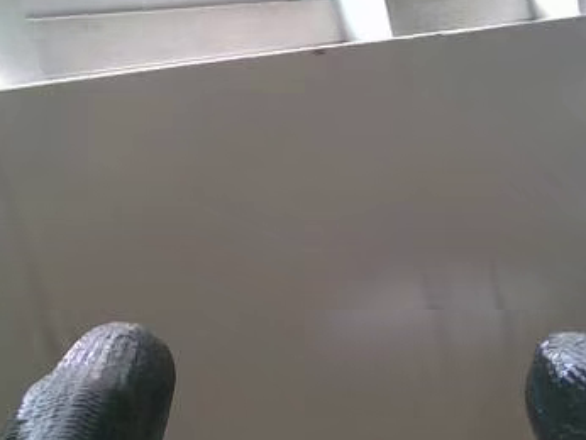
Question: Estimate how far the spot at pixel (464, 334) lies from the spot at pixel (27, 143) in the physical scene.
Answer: approximately 0.201 m

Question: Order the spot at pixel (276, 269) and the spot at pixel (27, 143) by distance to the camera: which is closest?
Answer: the spot at pixel (27, 143)

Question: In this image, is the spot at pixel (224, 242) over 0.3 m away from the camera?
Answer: no

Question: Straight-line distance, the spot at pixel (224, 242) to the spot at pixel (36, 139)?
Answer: approximately 0.065 m

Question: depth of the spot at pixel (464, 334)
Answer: approximately 0.305 m

